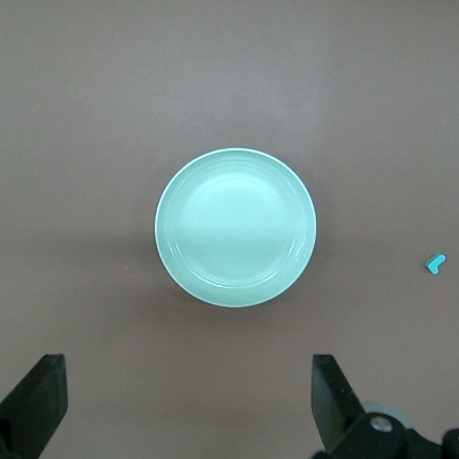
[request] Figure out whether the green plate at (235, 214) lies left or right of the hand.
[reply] Right, judging by the image.
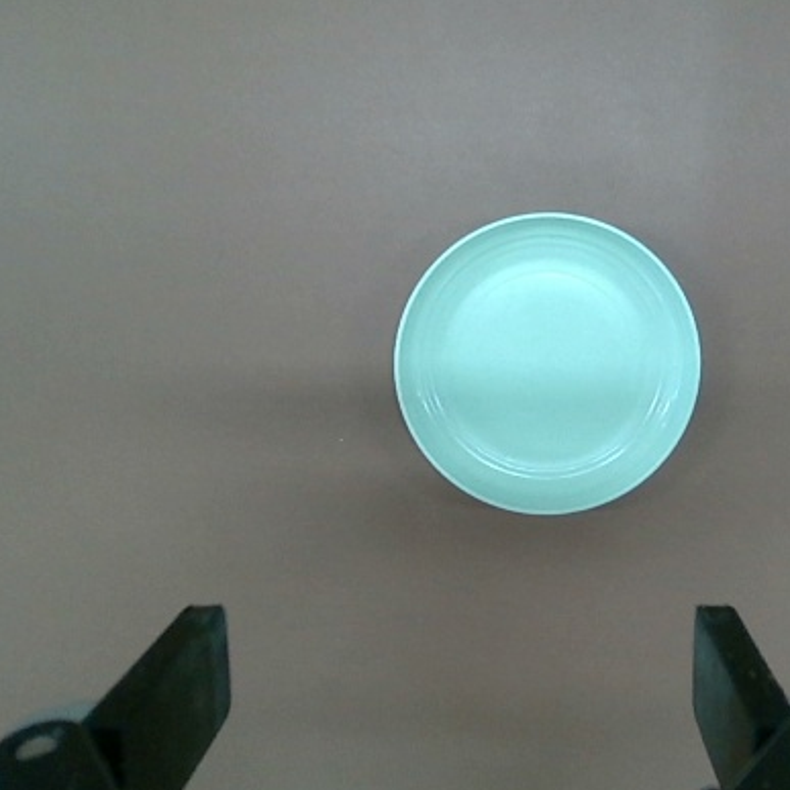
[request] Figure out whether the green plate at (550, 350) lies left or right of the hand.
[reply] Right, judging by the image.
